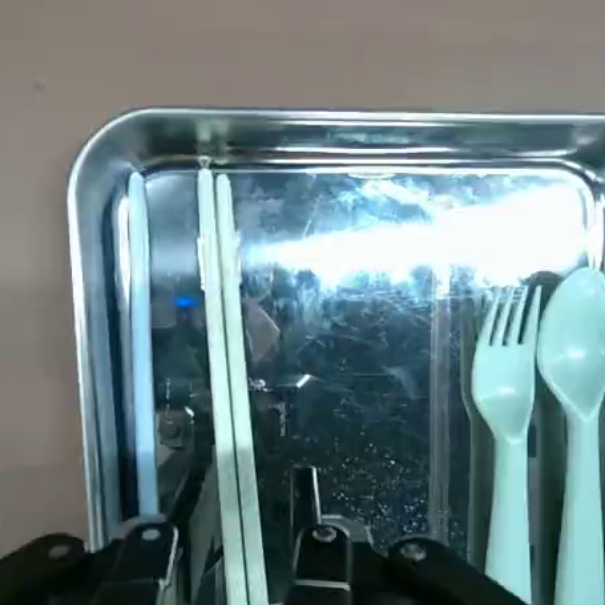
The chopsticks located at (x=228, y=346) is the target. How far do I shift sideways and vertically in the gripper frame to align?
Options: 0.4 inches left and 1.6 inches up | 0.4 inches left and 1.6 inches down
0.4 inches left and 1.6 inches up
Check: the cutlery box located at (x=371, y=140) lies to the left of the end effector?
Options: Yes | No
No
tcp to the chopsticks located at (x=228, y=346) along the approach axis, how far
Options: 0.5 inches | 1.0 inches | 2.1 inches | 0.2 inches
1.0 inches
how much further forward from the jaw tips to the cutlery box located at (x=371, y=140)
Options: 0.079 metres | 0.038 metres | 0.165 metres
0.038 metres
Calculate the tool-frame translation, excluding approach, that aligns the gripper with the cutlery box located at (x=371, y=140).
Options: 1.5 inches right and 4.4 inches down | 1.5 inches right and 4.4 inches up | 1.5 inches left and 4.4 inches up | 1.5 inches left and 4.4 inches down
1.5 inches right and 4.4 inches up
